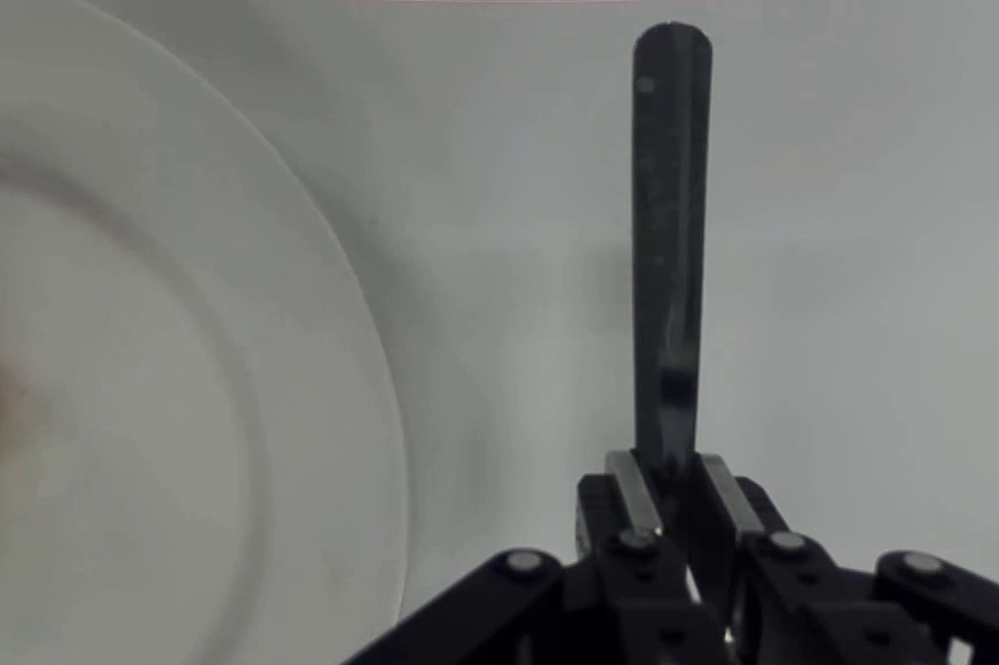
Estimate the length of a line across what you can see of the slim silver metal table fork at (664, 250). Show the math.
Actual size ≈ 1.4 cm
Endpoints: (632, 250), (702, 251)
Apparent size = √((702 - 632)² + (251 - 250)²) = 70 px
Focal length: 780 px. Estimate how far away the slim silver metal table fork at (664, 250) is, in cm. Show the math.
Distance from the camera = focal length · actual size / apparent size = 780 · 1.4 / 70 = 15.6 cm
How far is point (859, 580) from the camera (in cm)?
11.6
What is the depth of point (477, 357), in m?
0.210
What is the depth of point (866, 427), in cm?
21.1
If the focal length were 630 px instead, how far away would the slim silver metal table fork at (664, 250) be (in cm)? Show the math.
Distance from the camera = focal length · actual size / apparent size = 630 · 1.4 / 70 = 12.6 cm
